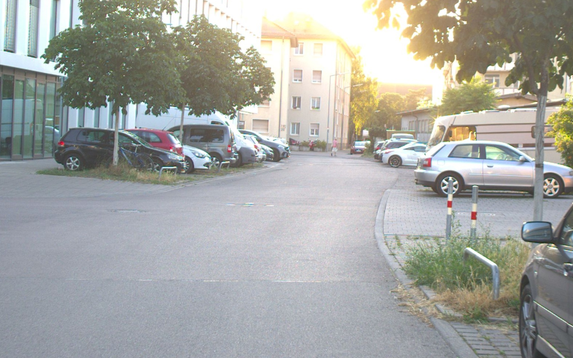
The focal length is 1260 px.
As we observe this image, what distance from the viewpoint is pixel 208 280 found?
46.1 feet

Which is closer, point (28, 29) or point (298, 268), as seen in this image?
point (298, 268)

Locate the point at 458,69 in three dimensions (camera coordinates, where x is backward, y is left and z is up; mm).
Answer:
(-12004, -1639, 1037)

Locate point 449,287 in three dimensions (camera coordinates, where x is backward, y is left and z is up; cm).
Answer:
(-1260, -162, -108)

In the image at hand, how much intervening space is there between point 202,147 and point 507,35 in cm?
3453

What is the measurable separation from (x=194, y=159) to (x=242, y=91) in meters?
5.57

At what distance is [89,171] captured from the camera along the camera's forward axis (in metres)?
38.6

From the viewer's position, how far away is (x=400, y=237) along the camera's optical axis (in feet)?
65.9

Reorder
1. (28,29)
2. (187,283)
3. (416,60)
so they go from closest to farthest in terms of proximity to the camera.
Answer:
(416,60), (187,283), (28,29)

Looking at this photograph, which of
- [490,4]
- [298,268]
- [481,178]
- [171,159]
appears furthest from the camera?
[171,159]

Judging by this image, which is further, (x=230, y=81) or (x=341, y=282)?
(x=230, y=81)

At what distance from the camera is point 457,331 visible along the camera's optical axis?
34.2 feet

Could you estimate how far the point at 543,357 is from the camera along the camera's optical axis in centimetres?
837

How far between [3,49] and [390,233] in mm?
24844

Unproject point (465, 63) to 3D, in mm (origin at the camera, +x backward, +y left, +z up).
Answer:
(-11619, -1644, 1061)

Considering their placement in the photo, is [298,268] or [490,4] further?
[298,268]

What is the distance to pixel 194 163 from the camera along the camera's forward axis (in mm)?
40333

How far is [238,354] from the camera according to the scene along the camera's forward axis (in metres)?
9.37

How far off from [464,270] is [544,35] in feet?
8.22

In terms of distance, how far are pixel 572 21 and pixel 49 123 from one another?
128 feet

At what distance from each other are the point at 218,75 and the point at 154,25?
31.9 feet

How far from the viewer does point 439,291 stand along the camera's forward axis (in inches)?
495

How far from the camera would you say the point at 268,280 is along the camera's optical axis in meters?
14.1
